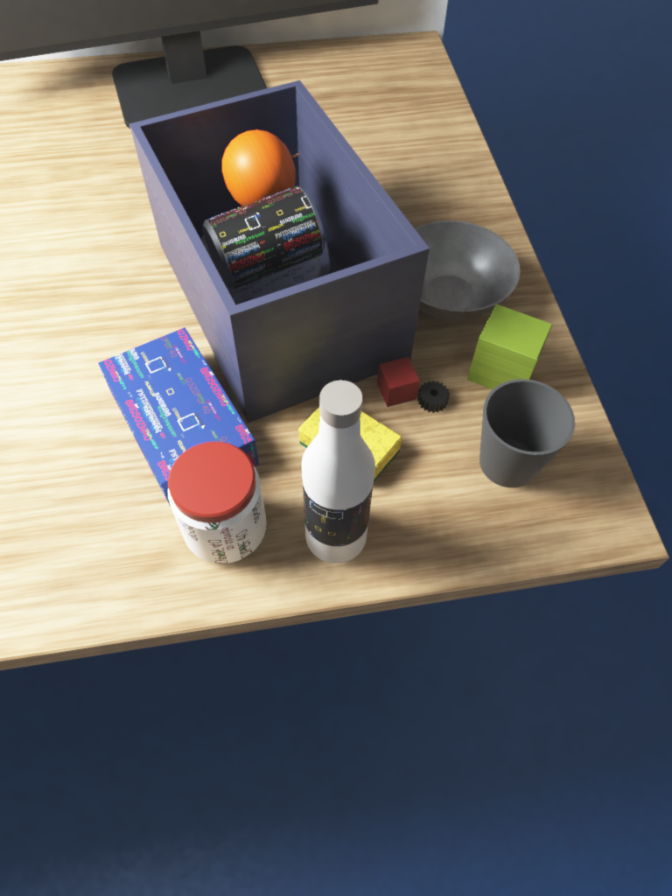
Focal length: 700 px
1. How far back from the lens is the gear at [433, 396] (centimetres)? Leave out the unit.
75.9
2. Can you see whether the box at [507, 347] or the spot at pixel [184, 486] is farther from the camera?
box at [507, 347]
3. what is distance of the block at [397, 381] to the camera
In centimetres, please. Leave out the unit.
74.5
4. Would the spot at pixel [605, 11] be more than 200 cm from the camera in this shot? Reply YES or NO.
YES
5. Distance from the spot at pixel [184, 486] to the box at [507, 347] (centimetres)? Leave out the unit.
35.8
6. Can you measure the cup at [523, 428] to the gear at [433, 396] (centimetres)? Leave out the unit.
10.1
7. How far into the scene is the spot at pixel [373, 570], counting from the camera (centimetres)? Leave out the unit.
66.9
